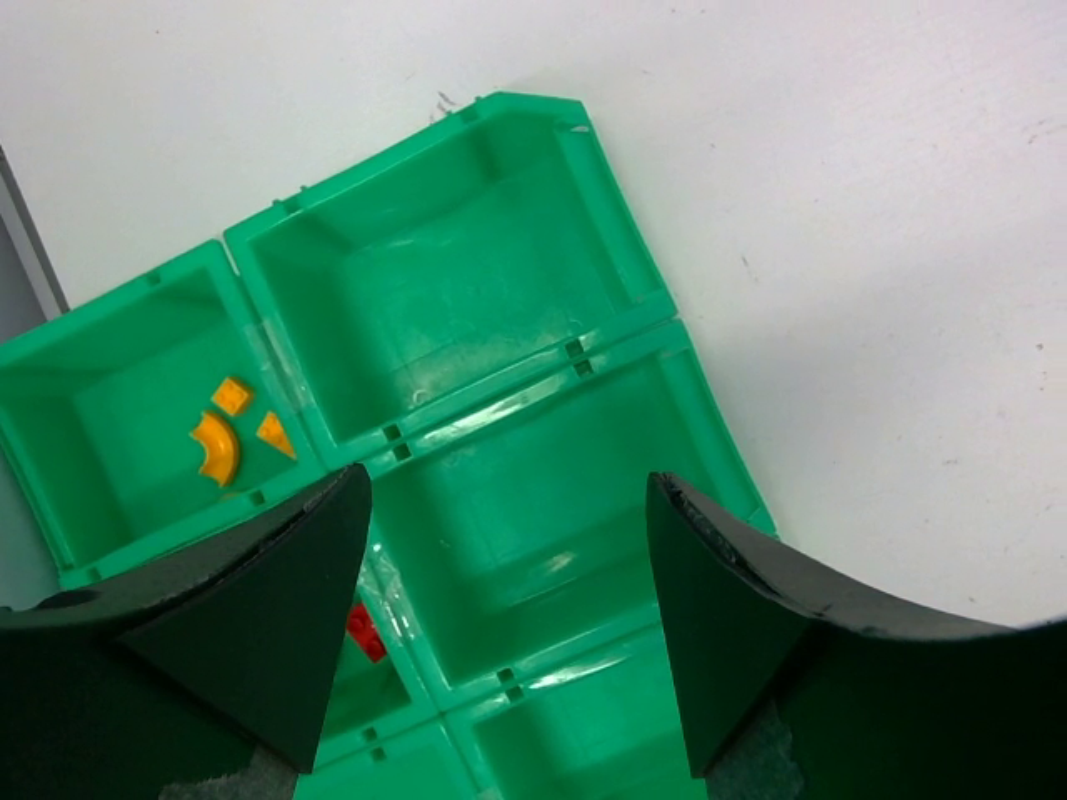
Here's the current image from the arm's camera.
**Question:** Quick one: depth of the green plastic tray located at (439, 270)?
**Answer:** From where the picture was taken, the green plastic tray located at (439, 270) is about 36.5 cm away.

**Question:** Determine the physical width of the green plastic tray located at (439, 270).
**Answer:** To grasp the green plastic tray located at (439, 270), the gripper must open about 11.6 cm.

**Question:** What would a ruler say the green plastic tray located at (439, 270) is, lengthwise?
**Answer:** Tip to tip, the green plastic tray located at (439, 270) measures about 18.0 cm.

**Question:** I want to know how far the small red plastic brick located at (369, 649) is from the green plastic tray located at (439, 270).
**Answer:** The distance of the small red plastic brick located at (369, 649) from the green plastic tray located at (439, 270) is about 21.3 cm.

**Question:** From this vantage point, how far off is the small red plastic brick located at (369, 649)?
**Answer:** Along the camera's viewing axis, the small red plastic brick located at (369, 649) is 35.8 cm out.

